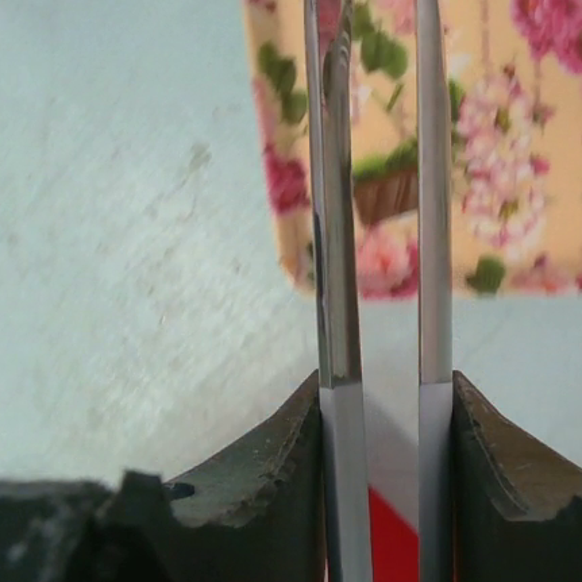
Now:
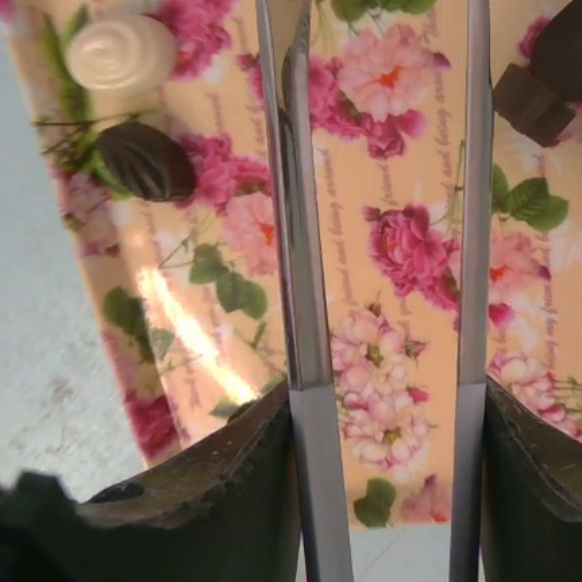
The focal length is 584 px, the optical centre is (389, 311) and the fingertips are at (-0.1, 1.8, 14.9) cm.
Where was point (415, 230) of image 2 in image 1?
out of view
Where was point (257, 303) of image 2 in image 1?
[397, 63]
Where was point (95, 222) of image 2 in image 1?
out of view
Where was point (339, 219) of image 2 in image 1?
out of view
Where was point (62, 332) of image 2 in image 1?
[210, 96]
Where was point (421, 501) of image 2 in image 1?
[532, 277]
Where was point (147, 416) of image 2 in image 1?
[281, 173]
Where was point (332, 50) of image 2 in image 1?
out of view
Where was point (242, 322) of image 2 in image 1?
[380, 83]
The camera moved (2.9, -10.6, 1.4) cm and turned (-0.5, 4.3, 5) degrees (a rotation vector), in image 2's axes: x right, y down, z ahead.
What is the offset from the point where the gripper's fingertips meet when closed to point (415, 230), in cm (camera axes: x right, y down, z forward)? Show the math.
In image 1: out of view, so can't triangulate
Depth by eye ≈ 22.2 cm
Right of the camera = (x − centre x) × depth ÷ focal length = (415 − 389) × 22.2 ÷ 584 = 1.0 cm
Down from the camera = (y − centre y) × depth ÷ focal length = (230 − 311) × 22.2 ÷ 584 = -3.1 cm
From the fingertips = (right, down, depth) − fingertips = (1.0, -3.1, 22.2) − (-0.1, 1.8, 14.9) = (1.1, -4.9, 7.3) cm
Is that point where the fingertips would close? no
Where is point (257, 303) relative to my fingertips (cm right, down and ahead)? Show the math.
In image 1: (397, 63)
Lens distortion: small
Without the rotation = (397, 63) rotated by (0.5, -4.3, -5) degrees = (331, 58)
Parallax in y = 58 − 303 = -245 px
Pixels from centre = 58 − 311 = -253 px
Depth = (focal length × move down − pixels from centre × move ahead) ÷ parallax = (584 × (-10.6) − (-253) × 1.4) ÷ (-245) = (-6190.4 − (-354.2)) ÷ (-245) = -5836.2 ÷ (-245) = 23.8 cm
Right of the camera = (x − centre x) × depth ÷ focal length = (257 − 389) × 23.8 ÷ 584 = -5.4 cm
Down from the camera = (y − centre y) × depth ÷ focal length = (303 − 311) × 23.8 ÷ 584 = -0.3 cm
From the fingertips = (right, down, depth) − fingertips = (-5.4, -0.3, 23.8) − (-0.1, 1.8, 14.9) = (-5.3, -2.1, 8.9) cm
Is that point where the fingertips would close? no
